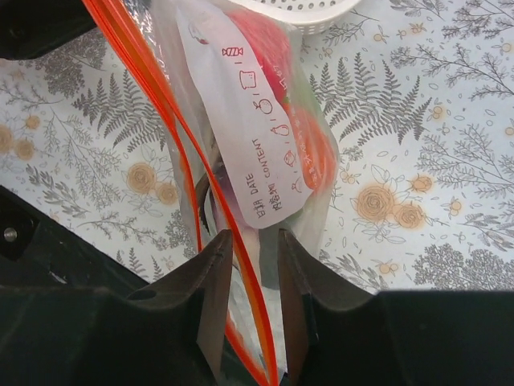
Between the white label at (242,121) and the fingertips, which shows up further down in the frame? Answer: the fingertips
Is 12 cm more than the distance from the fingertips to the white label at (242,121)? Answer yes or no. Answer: yes
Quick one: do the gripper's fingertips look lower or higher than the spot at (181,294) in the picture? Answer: higher
